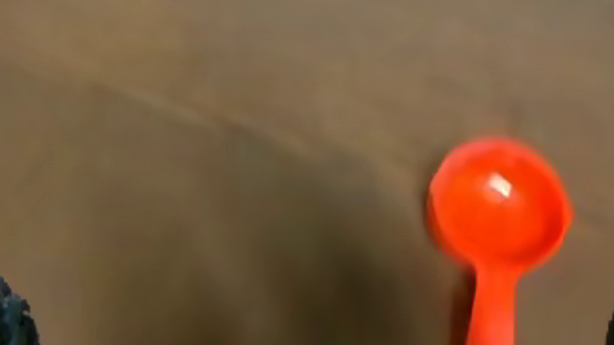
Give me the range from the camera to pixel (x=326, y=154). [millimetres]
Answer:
About 328 mm.
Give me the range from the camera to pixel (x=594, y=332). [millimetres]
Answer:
About 289 mm.
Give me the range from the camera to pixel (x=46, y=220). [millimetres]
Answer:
About 288 mm.
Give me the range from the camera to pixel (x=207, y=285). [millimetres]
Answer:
About 280 mm.
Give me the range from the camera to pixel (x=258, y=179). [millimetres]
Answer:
About 315 mm.
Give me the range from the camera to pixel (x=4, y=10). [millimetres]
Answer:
About 360 mm.
